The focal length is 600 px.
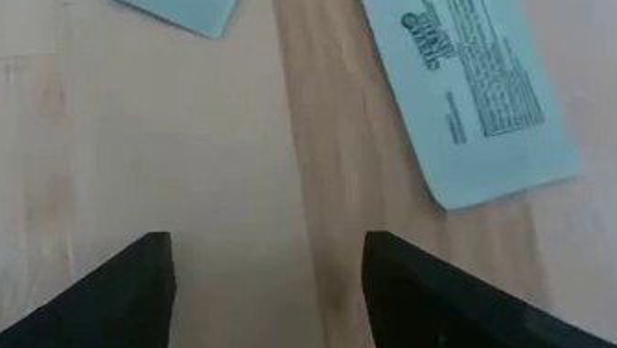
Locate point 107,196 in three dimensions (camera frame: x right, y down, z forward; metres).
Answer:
(-0.038, 0.004, 0.108)

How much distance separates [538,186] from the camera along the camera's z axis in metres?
0.132

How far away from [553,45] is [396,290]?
0.076 m

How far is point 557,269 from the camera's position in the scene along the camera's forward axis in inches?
5.09

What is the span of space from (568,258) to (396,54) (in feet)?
0.177

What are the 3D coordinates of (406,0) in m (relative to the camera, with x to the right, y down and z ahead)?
(0.020, -0.037, 0.130)

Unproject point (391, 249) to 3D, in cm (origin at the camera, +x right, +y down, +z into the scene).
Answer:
(1.3, 1.2, 9.9)

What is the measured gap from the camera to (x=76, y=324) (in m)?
0.067

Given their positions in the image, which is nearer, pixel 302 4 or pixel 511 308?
pixel 511 308

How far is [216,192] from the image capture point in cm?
11.4

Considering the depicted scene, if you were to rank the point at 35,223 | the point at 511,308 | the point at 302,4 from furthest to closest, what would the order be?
the point at 302,4 > the point at 35,223 > the point at 511,308

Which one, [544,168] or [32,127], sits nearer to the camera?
[32,127]

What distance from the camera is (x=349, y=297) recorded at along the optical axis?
0.117m

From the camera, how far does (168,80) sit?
0.379 ft

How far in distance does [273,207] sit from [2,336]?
6.1 cm

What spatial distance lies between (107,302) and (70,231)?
37mm

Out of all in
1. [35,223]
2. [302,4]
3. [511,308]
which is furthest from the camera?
[302,4]

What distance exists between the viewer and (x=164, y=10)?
116 millimetres

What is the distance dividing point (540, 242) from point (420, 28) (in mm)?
50

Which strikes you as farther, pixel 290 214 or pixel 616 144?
pixel 616 144

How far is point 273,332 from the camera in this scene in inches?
4.42

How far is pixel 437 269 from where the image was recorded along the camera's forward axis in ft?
0.298
